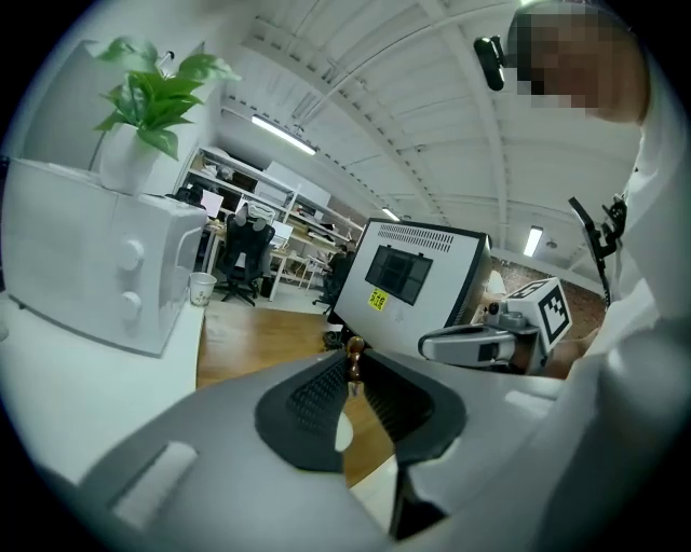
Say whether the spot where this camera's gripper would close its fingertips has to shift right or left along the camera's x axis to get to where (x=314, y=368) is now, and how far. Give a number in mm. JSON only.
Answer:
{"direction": "left", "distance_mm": 26}

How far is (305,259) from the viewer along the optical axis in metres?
3.393

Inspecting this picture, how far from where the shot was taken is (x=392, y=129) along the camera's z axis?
70.95 inches

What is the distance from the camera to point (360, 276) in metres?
0.586

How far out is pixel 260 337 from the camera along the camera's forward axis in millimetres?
424

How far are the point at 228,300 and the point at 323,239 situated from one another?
2255mm

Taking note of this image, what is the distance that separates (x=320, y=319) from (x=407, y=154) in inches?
110.12

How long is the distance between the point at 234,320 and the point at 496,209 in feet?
12.394

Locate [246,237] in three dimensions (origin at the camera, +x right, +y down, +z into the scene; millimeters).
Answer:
(-1023, -374, 1461)

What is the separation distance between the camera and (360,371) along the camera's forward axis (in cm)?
10.5

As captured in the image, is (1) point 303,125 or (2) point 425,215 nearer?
(1) point 303,125

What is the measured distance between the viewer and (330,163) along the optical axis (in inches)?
124.11

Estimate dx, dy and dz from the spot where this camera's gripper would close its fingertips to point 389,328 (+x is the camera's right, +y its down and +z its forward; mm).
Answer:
(108, 101, 341)

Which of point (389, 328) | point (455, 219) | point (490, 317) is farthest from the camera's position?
point (455, 219)

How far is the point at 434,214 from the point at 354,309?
374.2 centimetres

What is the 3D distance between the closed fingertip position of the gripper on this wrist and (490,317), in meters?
0.201

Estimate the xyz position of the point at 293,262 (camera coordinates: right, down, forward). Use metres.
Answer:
(-1.275, -0.285, 3.613)

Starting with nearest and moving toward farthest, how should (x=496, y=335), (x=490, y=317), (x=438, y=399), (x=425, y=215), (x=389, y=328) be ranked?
(x=438, y=399) < (x=496, y=335) < (x=490, y=317) < (x=389, y=328) < (x=425, y=215)

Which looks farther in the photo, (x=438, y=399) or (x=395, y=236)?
(x=395, y=236)

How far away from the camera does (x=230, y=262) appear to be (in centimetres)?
150.1

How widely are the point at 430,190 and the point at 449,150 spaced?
1177 mm

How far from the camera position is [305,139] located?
2.650m

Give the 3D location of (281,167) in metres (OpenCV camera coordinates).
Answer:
(-1.622, -2.581, 3.343)

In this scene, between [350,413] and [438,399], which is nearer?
[438,399]

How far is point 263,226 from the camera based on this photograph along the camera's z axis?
57.46 inches

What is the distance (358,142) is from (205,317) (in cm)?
313.0

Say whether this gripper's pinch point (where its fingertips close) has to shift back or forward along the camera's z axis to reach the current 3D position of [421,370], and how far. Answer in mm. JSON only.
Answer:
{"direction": "back", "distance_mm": 40}
